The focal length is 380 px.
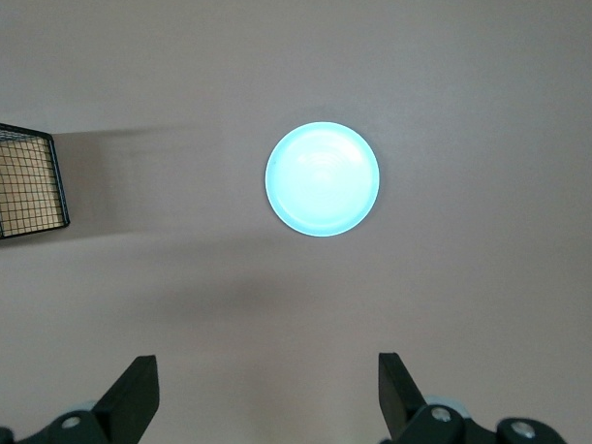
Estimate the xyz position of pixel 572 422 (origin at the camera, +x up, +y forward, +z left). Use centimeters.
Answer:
(-36.0, 67.2, -49.7)

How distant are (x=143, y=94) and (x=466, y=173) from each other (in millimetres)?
548

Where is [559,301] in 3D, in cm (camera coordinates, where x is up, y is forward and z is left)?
(-13.8, 64.5, -45.6)

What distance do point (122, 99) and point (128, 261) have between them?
0.273 meters

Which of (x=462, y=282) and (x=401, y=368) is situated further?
(x=462, y=282)

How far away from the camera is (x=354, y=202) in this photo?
62.7cm

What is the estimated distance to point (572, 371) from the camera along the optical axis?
0.660 metres

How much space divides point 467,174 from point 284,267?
0.342m

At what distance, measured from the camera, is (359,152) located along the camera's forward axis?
61.7 centimetres

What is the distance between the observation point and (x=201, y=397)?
676 millimetres

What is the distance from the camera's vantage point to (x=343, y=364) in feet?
2.180

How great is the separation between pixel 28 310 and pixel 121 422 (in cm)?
69.5

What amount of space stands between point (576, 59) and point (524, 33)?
9.4cm

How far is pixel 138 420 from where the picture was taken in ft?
0.422

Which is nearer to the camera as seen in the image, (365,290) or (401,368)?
(401,368)

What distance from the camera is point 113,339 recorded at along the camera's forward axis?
66.5cm

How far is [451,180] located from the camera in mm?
623

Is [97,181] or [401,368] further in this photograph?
[97,181]

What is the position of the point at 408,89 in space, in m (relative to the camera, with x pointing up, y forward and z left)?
(0.214, 0.607, -0.182)

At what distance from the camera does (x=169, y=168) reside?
62.7 centimetres

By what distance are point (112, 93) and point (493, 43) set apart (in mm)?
622
